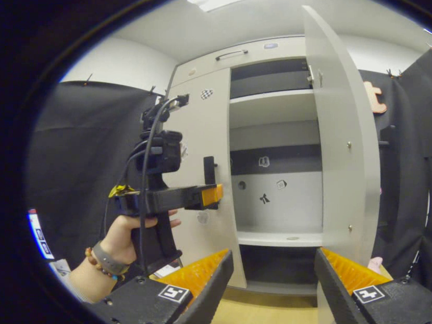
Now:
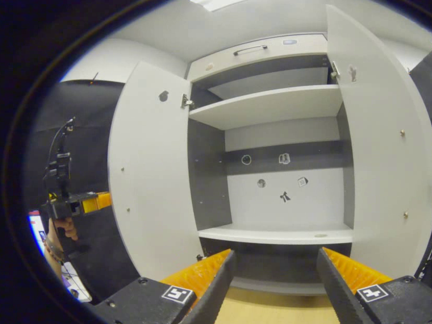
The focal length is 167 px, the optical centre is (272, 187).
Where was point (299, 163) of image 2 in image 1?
[278, 166]
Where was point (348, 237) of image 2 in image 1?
[318, 241]
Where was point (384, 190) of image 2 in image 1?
[340, 197]
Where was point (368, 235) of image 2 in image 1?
[332, 239]
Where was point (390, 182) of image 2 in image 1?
[343, 190]
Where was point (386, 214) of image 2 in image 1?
[341, 221]
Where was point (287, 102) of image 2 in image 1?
[264, 107]
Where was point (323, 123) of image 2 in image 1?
[302, 127]
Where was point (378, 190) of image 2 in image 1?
[337, 197]
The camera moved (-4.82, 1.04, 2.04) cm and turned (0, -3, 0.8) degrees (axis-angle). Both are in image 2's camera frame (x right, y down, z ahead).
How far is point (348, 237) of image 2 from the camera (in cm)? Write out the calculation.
Same point in image 1: (318, 241)
Lens distortion: too large to triangulate
Depth ≈ 38.4 cm
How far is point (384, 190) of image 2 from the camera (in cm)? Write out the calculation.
Same point in image 1: (340, 197)
Lens distortion: too large to triangulate
Depth ≈ 19.4 cm
